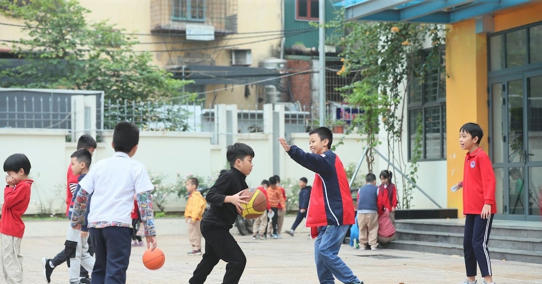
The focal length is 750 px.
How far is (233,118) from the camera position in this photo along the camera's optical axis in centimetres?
2116

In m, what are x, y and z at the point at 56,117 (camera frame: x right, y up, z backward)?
(-5.70, 0.64, -19.84)

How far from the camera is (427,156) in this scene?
16.7 meters

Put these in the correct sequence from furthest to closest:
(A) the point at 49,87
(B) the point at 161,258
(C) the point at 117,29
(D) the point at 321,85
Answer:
(C) the point at 117,29 > (A) the point at 49,87 > (D) the point at 321,85 > (B) the point at 161,258

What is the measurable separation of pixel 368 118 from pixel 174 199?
621cm

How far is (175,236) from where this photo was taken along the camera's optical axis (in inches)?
732

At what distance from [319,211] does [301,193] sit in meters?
10.6

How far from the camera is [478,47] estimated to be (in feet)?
47.9

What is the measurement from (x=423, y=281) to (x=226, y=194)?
3.37 meters

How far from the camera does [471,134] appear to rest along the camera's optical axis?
8.42 metres

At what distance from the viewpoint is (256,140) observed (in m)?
21.4

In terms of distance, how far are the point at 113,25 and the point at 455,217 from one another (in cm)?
1522

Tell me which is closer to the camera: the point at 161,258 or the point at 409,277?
the point at 161,258

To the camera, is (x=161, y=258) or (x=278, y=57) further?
(x=278, y=57)

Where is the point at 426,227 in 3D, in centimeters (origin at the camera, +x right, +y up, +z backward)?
(295, -163, -1418)

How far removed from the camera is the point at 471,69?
14.6 m

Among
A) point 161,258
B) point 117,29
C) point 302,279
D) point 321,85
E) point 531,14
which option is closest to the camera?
point 161,258

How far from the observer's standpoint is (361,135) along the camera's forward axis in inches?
754

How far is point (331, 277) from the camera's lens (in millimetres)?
7695

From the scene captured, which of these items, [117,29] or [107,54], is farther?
[117,29]

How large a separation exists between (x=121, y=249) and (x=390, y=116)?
11794 mm

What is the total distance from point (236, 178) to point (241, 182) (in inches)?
3.7

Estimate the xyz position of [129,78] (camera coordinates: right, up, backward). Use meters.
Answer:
(-4.67, 2.11, -24.61)
